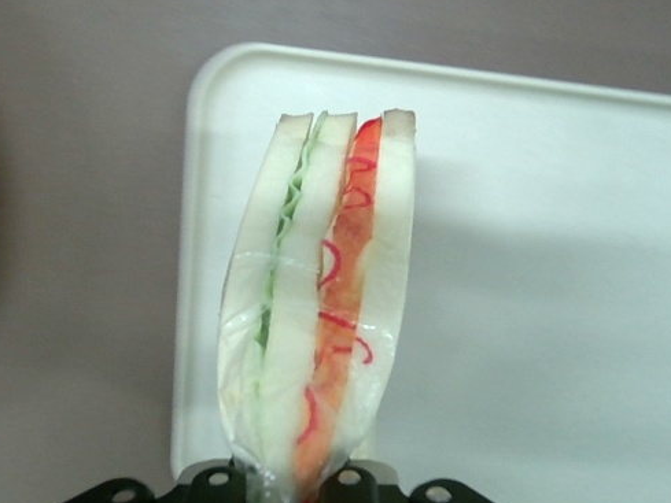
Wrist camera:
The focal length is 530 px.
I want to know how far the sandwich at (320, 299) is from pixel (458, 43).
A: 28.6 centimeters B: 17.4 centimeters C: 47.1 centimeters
B
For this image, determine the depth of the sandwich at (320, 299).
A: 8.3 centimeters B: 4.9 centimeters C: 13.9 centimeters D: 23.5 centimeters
C
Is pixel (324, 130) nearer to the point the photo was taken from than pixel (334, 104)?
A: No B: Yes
B
